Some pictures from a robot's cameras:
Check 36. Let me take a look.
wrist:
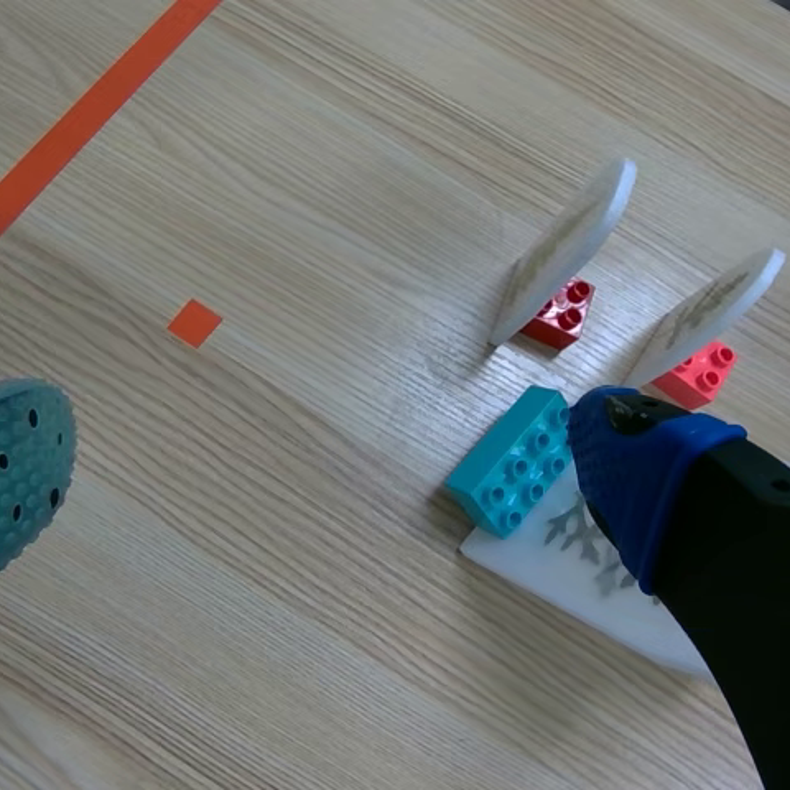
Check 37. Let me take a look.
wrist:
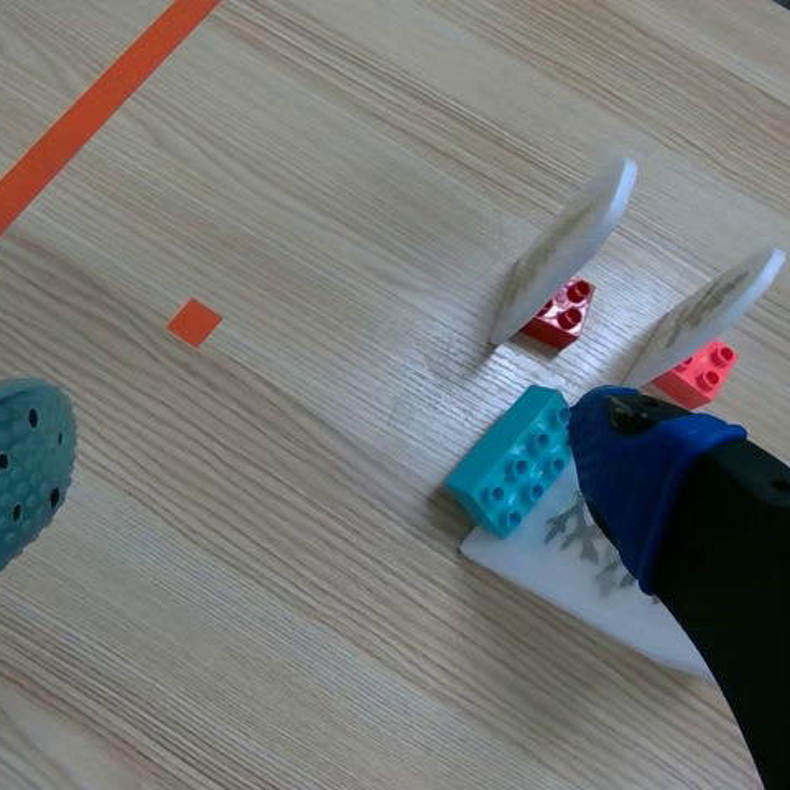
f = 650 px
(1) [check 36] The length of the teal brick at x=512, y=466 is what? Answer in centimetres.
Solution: ~6.8 cm
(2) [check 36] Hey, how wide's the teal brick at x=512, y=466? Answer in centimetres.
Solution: ~3.8 cm
